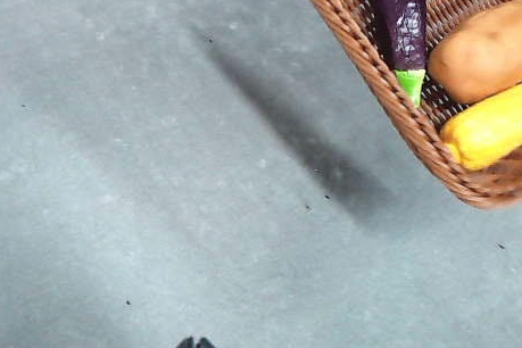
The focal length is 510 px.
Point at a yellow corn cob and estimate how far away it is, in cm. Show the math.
Pixel: (480, 135)
Endpoints: (491, 97), (519, 145)
Span in the image = √((519 - 491)² + (145 - 97)²) = 56 px
True span ≈ 3.8 cm
Depth = focal length × true span / span in the image = 510 × 3.8 / 56 = 34.6 cm
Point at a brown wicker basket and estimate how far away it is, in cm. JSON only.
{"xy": [420, 125], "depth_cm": 33.2}
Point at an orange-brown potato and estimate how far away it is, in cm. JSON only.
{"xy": [496, 50], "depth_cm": 35.3}
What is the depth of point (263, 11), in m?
0.636
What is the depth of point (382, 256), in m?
0.462
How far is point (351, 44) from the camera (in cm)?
35.1
